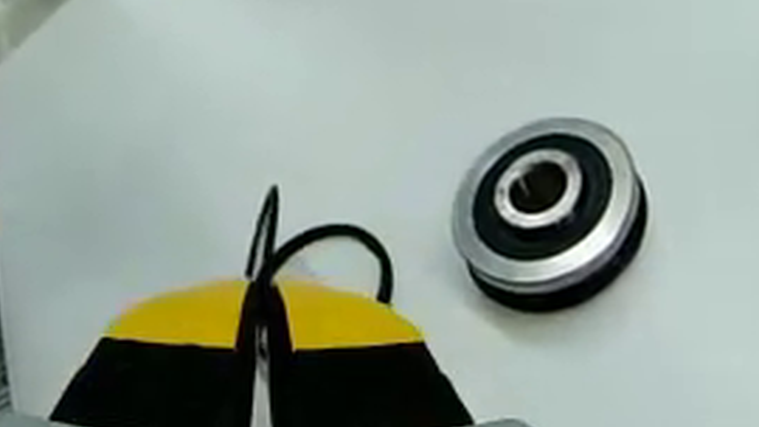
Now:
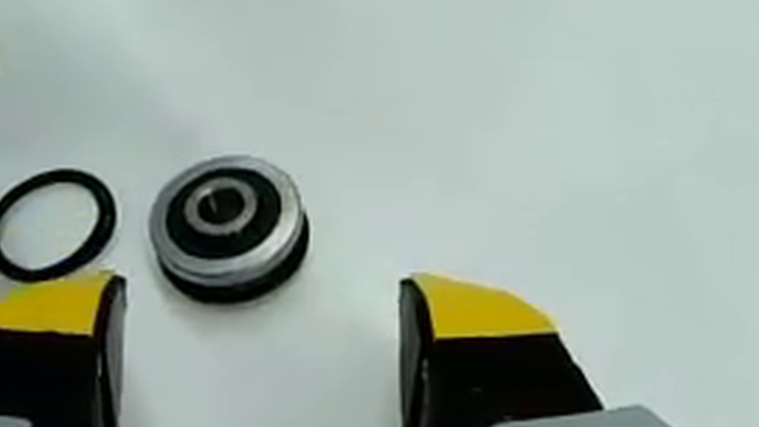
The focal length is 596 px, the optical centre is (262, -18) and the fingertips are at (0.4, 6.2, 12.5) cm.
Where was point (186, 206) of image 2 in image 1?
[496, 196]
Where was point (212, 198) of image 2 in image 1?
[523, 181]
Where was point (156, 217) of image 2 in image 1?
[459, 219]
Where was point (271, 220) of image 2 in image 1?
[601, 195]
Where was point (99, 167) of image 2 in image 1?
[347, 212]
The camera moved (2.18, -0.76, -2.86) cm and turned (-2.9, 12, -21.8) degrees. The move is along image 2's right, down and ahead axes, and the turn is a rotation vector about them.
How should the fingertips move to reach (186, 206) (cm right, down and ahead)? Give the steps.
In image 1: (496, 196)
Lens distortion: too large to triangulate
Depth by eye ≈ 15.3 cm
Right of the camera ≈ -2.1 cm
Down from the camera ≈ 6.1 cm
From the fingertips = (right, down, depth) - fingertips = (-2.1, 6.1, 15.3) - (0.4, 6.2, 12.5) = (-2.5, -0.1, 2.8) cm
If I closed now, would that point be between the fingertips? no
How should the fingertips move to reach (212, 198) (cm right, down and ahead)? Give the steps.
In image 1: (523, 181)
Lens distortion: too large to triangulate
Depth by eye ≈ 15.6 cm
Right of the camera ≈ -1.4 cm
Down from the camera ≈ 5.9 cm
From the fingertips = (right, down, depth) - fingertips = (-1.4, 5.9, 15.6) - (0.4, 6.2, 12.5) = (-1.8, -0.3, 3.1) cm
If I closed now, would that point be between the fingertips? no
